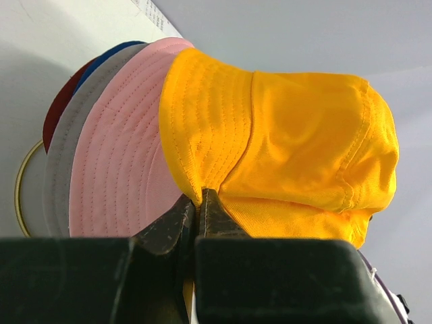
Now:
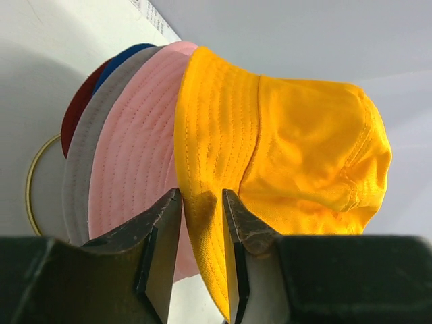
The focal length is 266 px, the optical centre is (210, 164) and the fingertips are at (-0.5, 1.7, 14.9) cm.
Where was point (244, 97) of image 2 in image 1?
[236, 96]
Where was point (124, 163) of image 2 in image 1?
[104, 166]
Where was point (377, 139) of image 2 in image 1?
[379, 137]
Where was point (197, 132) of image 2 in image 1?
[185, 131]
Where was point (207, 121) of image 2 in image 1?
[196, 120]
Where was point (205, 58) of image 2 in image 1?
[191, 59]
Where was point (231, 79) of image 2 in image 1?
[221, 78]
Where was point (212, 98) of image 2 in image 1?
[199, 98]
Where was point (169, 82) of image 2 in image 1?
[153, 81]
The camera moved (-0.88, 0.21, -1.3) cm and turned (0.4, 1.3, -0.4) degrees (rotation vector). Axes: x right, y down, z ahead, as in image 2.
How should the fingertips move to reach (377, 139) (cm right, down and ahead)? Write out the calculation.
Same point in image 1: (379, 137)
Lens distortion: small
Without the rotation = (379, 137) rotated by (-0.4, -1.3, 0.4) degrees = (371, 140)
Parallax in x = 371 - 377 = -6 px, too small to triangulate
Estimated depth ~ 20.7 cm
Right of the camera = (x - centre x) * depth / focal length = (377 - 210) * 20.7 / 266 = 13.0 cm
Down from the camera = (y - centre y) * depth / focal length = (139 - 164) * 20.7 / 266 = -1.9 cm
From the fingertips = (right, down, depth) - fingertips = (13.0, -1.9, 20.7) - (-0.5, 1.7, 14.9) = (13.5, -3.6, 5.8) cm
Between the fingers? no
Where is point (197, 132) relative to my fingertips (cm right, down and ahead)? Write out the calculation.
Same point in image 1: (185, 131)
Lens distortion: small
Without the rotation = (185, 131) rotated by (-0.4, -1.3, 0.4) degrees = (179, 133)
Parallax in x = 179 - 197 = -18 px
Pixels from centre = 179 - 210 = -31 px
Depth = (focal length * move right - pixels from centre * move ahead) / parallax = (266 * (-0.88) - (-31) * (-1.3)) / (-18) = (-234.08 - 40.3) / (-18) = -274.38 / (-18) = 15.2 cm
Right of the camera = (x - centre x) * depth / focal length = (197 - 210) * 15.2 / 266 = -0.7 cm
Down from the camera = (y - centre y) * depth / focal length = (132 - 164) * 15.2 / 266 = -1.8 cm
From the fingertips = (right, down, depth) - fingertips = (-0.7, -1.8, 15.2) - (-0.5, 1.7, 14.9) = (-0.2, -3.5, 0.3) cm
Between the fingers? no
